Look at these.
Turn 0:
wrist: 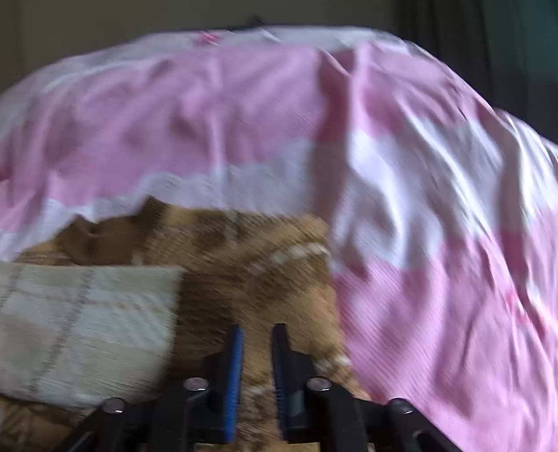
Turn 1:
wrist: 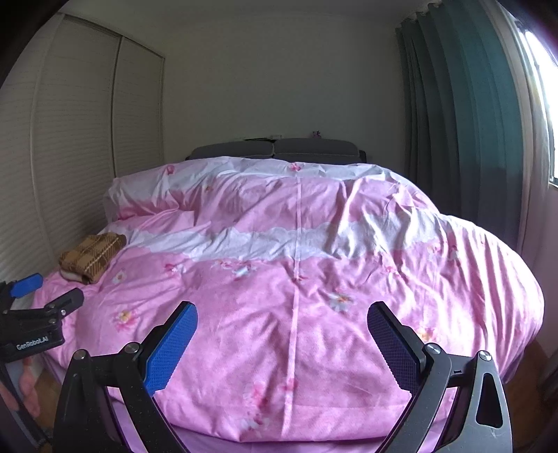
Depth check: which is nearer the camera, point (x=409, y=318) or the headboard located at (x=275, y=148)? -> point (x=409, y=318)
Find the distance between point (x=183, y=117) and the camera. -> 211.3 cm
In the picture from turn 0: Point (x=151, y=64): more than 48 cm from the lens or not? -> no
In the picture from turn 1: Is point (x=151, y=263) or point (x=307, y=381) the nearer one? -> point (x=307, y=381)
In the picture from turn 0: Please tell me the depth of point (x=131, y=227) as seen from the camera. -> 22.8 cm
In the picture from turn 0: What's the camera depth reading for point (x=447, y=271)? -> 18.1 cm
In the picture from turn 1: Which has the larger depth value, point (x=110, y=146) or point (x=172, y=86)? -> point (x=172, y=86)
